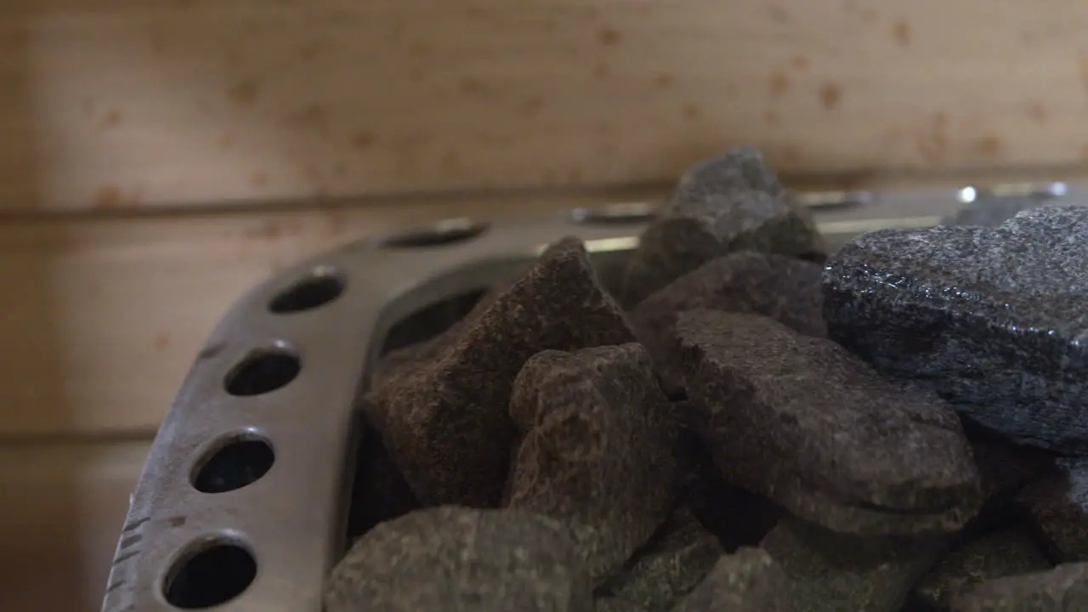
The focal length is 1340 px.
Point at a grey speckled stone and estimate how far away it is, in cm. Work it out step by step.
Location: (823, 428)
Opposite edges: (677, 334), (972, 513)
Size in the image = √((972 − 677)² + (513 − 334)²) = 345 px
Real size ≈ 10.0 cm
Depth = focal length × real size / size in the image = 1340 × 10.0 / 345 = 38.8 cm
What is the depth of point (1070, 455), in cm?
41.2
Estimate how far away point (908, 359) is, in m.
0.416
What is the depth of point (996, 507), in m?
0.414
